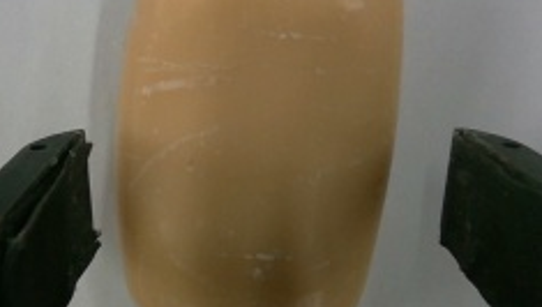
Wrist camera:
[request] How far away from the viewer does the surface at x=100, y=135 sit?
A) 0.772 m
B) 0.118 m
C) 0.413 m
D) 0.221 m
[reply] B) 0.118 m
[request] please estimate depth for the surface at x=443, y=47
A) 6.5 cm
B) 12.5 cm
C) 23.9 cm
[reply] B) 12.5 cm
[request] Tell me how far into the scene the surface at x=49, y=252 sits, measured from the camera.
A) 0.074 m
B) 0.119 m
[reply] A) 0.074 m
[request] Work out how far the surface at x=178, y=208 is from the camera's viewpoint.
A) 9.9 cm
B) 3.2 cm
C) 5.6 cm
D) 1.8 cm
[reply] A) 9.9 cm
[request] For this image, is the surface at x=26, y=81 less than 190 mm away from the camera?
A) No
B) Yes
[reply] B) Yes
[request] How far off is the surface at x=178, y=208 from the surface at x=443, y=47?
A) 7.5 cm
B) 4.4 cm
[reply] A) 7.5 cm
